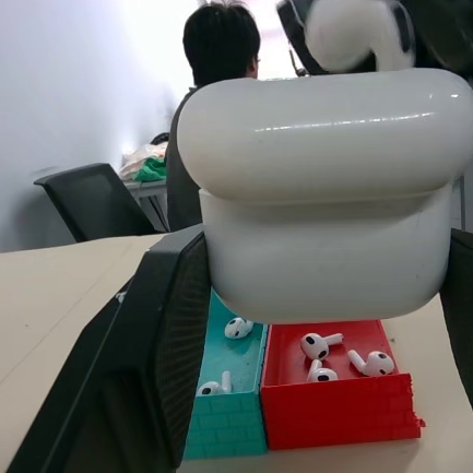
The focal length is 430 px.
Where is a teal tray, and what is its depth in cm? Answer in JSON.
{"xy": [231, 413], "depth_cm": 21.7}
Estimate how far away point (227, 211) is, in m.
0.085
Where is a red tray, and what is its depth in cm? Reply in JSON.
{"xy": [338, 398], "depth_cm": 21.0}
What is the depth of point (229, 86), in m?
0.081
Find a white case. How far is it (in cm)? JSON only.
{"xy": [329, 194], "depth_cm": 7.9}
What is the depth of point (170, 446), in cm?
6.7
